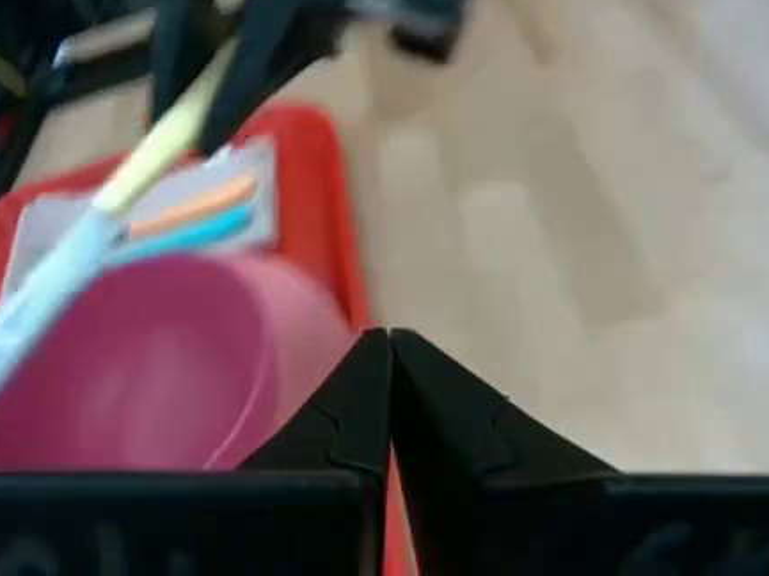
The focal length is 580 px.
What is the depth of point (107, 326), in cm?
33.1
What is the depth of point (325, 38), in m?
0.252
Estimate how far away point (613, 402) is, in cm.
28.2
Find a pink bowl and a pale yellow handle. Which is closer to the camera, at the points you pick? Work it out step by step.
Pink bowl: at (162, 379), depth ≈ 33.7 cm
Pale yellow handle: at (171, 139), depth ≈ 22.3 cm
Compare the depths: 22.3 < 33.7
Answer: pale yellow handle
